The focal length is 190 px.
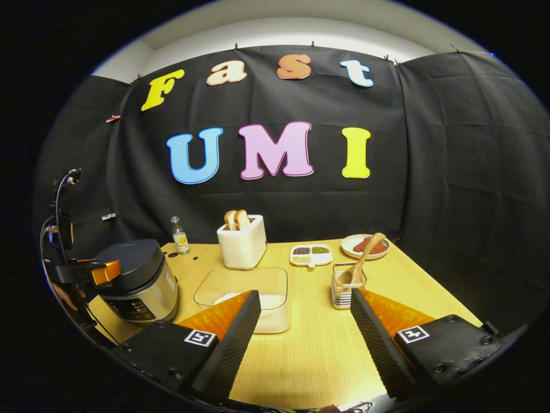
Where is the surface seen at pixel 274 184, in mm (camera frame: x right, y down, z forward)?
(-3, -121, 910)

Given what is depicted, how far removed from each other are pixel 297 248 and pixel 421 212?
2.575 feet

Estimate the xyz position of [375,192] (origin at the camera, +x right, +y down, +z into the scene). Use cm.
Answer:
(56.4, -9.4, 92.1)

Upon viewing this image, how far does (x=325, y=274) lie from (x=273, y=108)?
0.90m

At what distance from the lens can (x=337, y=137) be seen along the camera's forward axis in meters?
0.86

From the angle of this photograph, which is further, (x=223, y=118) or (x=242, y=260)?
(x=223, y=118)

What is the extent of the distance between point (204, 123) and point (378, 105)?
1.02m

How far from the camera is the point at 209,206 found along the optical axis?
3.020 feet

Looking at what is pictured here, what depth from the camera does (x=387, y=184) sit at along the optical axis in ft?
3.00

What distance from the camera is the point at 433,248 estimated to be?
0.73m

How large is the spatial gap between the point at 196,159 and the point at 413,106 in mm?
1340

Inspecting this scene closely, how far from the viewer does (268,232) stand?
95.2 cm

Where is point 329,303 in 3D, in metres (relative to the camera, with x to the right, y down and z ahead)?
(0.128, 0.278, 0.389)

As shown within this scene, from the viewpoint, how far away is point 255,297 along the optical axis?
0.13 meters

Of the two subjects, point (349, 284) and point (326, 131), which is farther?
point (326, 131)

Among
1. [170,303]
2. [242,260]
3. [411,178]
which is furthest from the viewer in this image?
[411,178]

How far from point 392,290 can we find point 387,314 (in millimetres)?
434

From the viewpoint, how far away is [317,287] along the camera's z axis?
0.47 m

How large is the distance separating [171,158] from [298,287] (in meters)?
0.93

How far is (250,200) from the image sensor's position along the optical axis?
92.3 centimetres

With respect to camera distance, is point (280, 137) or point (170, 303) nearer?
point (170, 303)

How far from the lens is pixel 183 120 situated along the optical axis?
2.710ft

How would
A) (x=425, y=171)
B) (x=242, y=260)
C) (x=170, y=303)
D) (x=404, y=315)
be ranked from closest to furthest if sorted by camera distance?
(x=404, y=315), (x=170, y=303), (x=242, y=260), (x=425, y=171)
